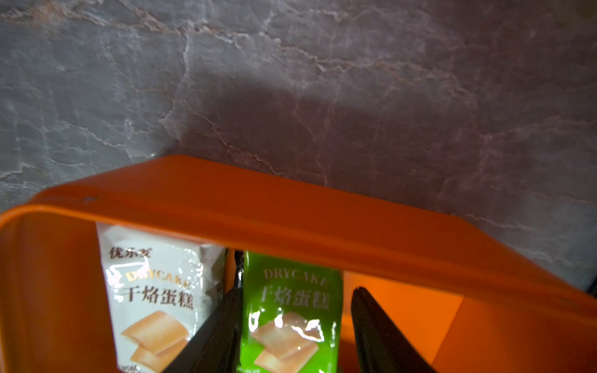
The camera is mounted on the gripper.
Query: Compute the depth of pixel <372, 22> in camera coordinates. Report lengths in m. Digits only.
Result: 0.092
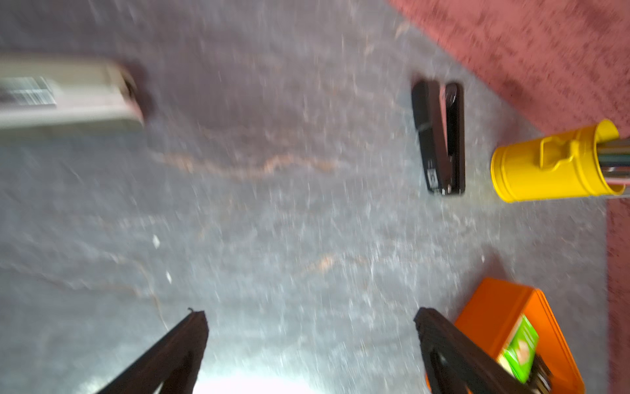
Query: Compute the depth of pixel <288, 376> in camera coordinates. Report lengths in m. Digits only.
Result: 0.210
